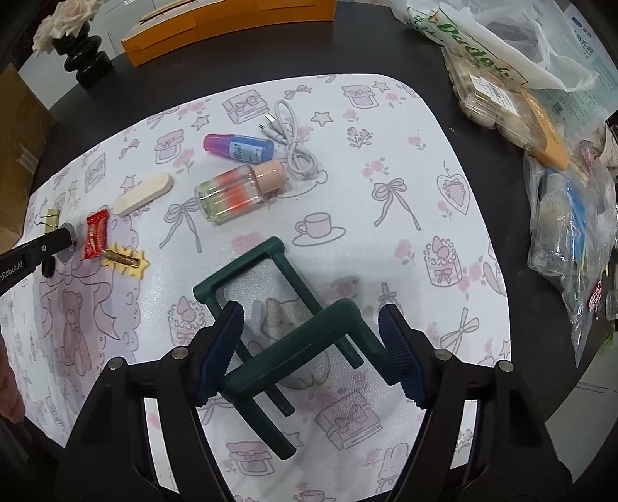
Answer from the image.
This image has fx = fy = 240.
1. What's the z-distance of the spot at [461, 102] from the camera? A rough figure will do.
The spot at [461, 102] appears at a camera distance of 7 inches.
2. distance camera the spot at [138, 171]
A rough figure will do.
In camera coordinates, the spot at [138, 171] has a depth of 7 inches.
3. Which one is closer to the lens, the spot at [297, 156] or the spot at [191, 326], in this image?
In this photo, of the spot at [297, 156] and the spot at [191, 326], the one closer to the camera is the spot at [191, 326].
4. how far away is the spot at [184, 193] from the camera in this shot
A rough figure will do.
The camera depth at the spot at [184, 193] is 7 inches.
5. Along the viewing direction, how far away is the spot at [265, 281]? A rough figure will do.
The spot at [265, 281] sits 6 inches from the camera.
